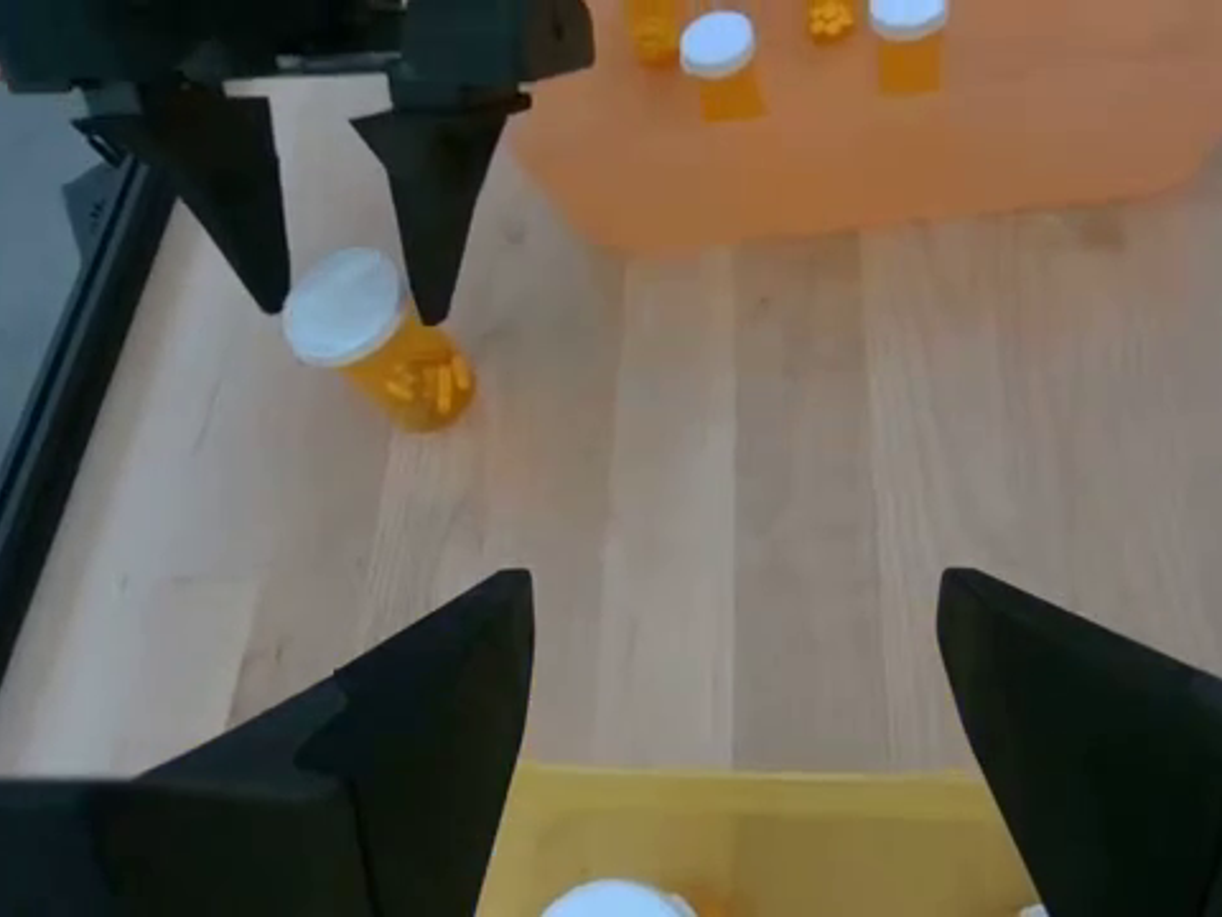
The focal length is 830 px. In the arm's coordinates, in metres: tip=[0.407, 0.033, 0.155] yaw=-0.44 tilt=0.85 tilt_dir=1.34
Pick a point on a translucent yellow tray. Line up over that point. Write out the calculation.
Translucent yellow tray: pixel (765, 844)
Going straight down, the gripper lands at: (823, 768)
Offset right in the image ≈ -0.018 m
Offset up in the image ≈ -0.021 m
Image right, in the arm's axes = (cos(yaw), sin(yaw)) = (cos(-0.44), sin(-0.44)) = (0.905, -0.426)
Image up, in the arm's axes = (-sin(yaw), cos(yaw)) = (0.426, 0.905)
Move = offset right × image right + offset up × image up = -0.018 × (0.905, -0.426) + (-0.021) × (0.426, 0.905) = (-0.025, -0.011) m
Target = tip + move = (0.407, 0.033) + (-0.025, -0.011) = (0.382, 0.022) m
Length of the move = √((-0.025)² + (-0.011)²) = 0.027 m
Lined up to begin with (within 0.02 m)? 0.027 ≥ 0.02, so no
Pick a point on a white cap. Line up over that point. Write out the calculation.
White cap: pixel (339, 319)
Going straight down, the gripper lands at: (823, 768)
Offset right in the image ≈ -0.144 m
Offset up in the image ≈ 0.137 m
Image right, in the arm's axes = (cos(yaw), sin(yaw)) = (cos(-0.44), sin(-0.44)) = (0.905, -0.426)
Image up, in the arm's axes = (-sin(yaw), cos(yaw)) = (0.426, 0.905)
Move = offset right × image right + offset up × image up = -0.144 × (0.905, -0.426) + 0.137 × (0.426, 0.905) = (-0.072, 0.185) m
Target = tip + move = (0.407, 0.033) + (-0.072, 0.185) = (0.335, 0.218) m
Length of the move = √((-0.072)² + 0.185²) = 0.199 m
Lined up to begin with (within 0.02 m)? 0.199 ≥ 0.02, so no
